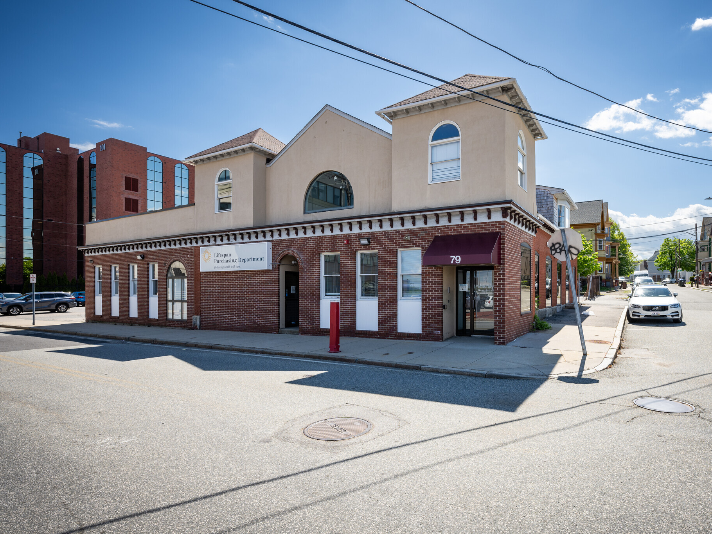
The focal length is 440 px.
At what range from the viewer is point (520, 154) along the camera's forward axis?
13734 millimetres

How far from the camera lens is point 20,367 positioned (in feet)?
33.3

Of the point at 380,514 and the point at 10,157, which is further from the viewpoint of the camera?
the point at 10,157

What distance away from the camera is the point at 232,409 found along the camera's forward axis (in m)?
6.38

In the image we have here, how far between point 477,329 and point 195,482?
1101 centimetres

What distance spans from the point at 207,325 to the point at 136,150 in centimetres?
4496

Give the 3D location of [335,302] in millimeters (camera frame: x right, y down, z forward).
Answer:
(-525, 929, 11559)

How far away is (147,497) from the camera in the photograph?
3.76 metres

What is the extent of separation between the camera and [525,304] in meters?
14.5

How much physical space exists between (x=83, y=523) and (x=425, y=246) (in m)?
10.8

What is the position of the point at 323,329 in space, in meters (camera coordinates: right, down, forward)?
(-1.08, 2.15, 15.03)

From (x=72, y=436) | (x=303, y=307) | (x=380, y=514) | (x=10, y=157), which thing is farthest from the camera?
(x=10, y=157)

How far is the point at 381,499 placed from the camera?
357 centimetres

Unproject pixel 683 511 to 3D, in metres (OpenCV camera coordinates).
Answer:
(2.49, 1.86, 3.22)

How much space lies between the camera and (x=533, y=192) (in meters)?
15.0

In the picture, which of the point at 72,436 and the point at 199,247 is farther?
the point at 199,247

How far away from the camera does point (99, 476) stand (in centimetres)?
421

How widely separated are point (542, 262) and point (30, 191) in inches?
2328

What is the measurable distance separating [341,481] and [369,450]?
786 millimetres

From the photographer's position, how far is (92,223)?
25228mm

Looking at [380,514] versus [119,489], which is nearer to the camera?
[380,514]

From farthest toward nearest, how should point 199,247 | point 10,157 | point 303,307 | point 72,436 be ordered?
1. point 10,157
2. point 199,247
3. point 303,307
4. point 72,436

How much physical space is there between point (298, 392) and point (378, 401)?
1.49 metres
